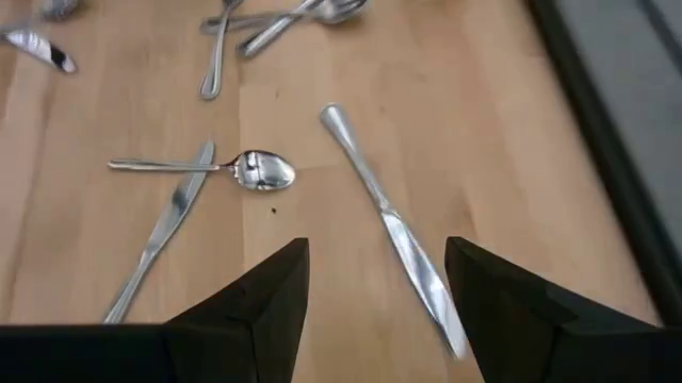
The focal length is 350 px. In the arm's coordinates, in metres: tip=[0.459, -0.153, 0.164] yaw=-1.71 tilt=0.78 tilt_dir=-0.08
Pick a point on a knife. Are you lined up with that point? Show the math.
Knife: pixel (188, 190)
Going straight down, the gripper lands at: (367, 307)
Error right in the image ≈ -0.152 m
Error up in the image ≈ 0.094 m
Image right, in the arm's axes = (cos(yaw), sin(yaw)) = (cos(-1.71), sin(-1.71)) = (-0.139, -0.990)
Image up, in the arm's axes = (-sin(yaw), cos(yaw)) = (0.990, -0.139)
Move = error right · image right + error up · image up = -0.152 · (-0.139, -0.990) + 0.094 · (0.990, -0.139) = (0.114, 0.137) m
Target = tip + move = (0.459, -0.153) + (0.114, 0.137) = (0.573, -0.016) m
Distance to move = √(0.114² + 0.137²) = 0.178 m
Lined up (within 0.02 m)? 0.178 ≥ 0.02, so no
